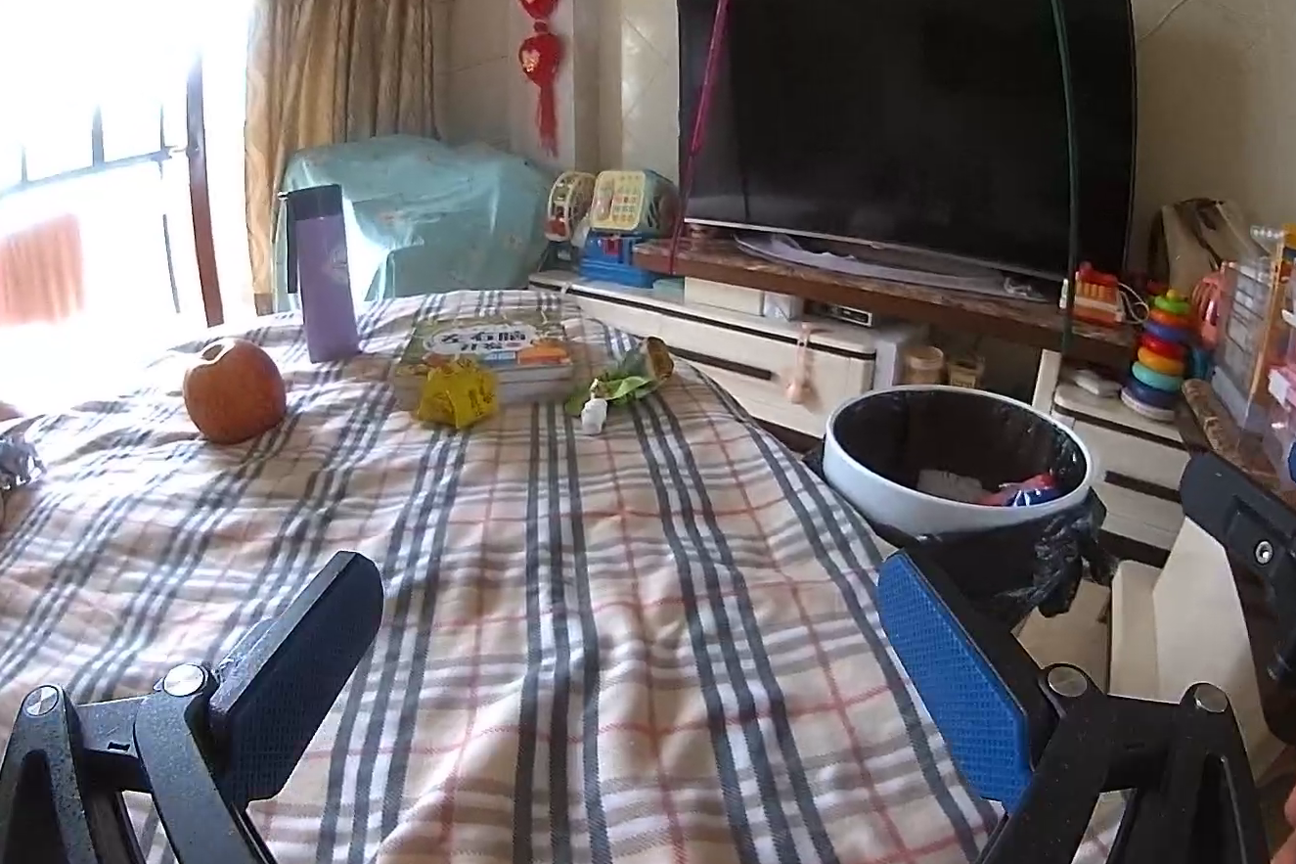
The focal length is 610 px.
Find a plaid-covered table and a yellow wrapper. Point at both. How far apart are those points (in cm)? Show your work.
Plaid-covered table: pixel (557, 570), depth: about 29.9 cm
Yellow wrapper: pixel (456, 396), depth: about 44.8 cm
Offset in the image plane: about 12.6 cm
Depth offset = 44.8 - 29.9 = 14.9 cm
Total distance = sqrt(offset in the image plane^2 + depth offset^2) = sqrt(12.6^2 + 14.9^2) = 19.5 cm
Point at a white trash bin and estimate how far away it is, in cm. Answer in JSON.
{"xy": [852, 468], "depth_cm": 34.6}
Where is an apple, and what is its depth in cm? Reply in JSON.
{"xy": [234, 391], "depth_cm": 41.9}
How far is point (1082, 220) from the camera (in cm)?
94.0
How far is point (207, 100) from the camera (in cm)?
190.7
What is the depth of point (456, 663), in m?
0.237
